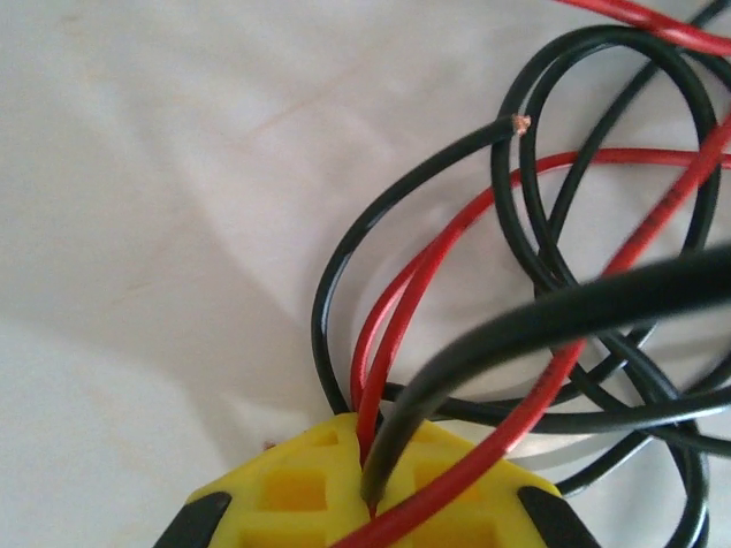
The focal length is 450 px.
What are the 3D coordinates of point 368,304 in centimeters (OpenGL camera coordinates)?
(0.1, -0.7, -9.7)

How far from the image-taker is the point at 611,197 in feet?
0.318

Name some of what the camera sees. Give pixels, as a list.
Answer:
- black cable (381,204)
- red cable (458,234)

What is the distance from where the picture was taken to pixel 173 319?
0.097 m

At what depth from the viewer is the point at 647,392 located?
0.305 ft

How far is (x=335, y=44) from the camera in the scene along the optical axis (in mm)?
95

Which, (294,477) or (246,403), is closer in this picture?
(294,477)

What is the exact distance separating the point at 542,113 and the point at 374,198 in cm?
4.0

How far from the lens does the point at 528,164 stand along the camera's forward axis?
0.297ft

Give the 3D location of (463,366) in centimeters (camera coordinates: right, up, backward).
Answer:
(1.0, -1.0, -4.6)

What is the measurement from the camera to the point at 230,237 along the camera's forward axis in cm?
9.6

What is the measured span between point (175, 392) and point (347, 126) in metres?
0.068

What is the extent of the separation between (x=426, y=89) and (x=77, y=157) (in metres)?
0.075

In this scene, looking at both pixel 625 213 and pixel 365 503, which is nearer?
pixel 365 503

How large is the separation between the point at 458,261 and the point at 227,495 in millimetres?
62

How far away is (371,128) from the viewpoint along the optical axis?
0.314 feet

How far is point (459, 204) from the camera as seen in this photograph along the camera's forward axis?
0.097m
